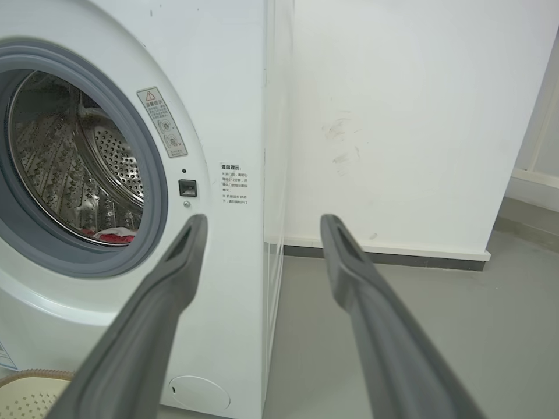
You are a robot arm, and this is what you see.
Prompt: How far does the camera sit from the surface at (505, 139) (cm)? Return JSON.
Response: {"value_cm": 85.9}

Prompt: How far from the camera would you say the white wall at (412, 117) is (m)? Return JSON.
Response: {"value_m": 0.858}

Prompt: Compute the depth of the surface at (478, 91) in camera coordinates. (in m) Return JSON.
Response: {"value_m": 0.814}

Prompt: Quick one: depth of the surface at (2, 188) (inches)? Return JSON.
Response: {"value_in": 17.2}

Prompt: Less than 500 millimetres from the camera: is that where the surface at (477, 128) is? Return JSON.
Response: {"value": false}

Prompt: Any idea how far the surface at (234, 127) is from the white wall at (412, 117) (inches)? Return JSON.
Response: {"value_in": 28.7}

